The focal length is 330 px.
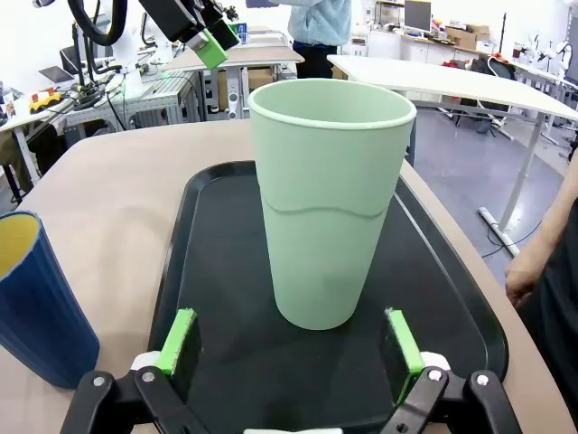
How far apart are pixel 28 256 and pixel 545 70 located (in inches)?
246.12

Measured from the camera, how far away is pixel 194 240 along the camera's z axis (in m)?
0.311

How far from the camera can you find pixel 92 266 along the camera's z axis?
0.285 meters

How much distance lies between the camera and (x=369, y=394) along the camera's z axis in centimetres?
18.9

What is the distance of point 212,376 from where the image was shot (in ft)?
0.656

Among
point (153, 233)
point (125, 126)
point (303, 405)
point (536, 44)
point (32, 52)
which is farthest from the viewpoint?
point (536, 44)

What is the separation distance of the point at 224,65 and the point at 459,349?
50.45 inches

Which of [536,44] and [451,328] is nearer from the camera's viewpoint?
[451,328]

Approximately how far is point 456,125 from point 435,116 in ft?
1.016

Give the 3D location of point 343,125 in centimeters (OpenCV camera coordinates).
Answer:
(2.2, -4.0, 12.7)

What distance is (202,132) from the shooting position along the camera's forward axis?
552 millimetres

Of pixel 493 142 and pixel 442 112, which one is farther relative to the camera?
pixel 442 112

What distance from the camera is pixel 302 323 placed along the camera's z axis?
9.02 inches

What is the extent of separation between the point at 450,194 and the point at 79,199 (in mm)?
2162

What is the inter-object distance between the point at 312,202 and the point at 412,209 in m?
0.234

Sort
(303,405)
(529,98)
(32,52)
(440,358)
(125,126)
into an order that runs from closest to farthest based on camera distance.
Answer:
(440,358)
(303,405)
(529,98)
(125,126)
(32,52)

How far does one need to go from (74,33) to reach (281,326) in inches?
81.78

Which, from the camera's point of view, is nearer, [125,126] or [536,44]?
[125,126]

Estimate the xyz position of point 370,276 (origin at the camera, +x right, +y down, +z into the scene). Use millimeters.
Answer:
(70, 45, 275)

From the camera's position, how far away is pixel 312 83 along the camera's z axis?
19.0 centimetres

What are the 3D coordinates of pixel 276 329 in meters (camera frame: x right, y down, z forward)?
(-0.010, 0.078, 0.232)

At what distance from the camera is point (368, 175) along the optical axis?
14.5 cm

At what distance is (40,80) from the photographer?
249.7cm
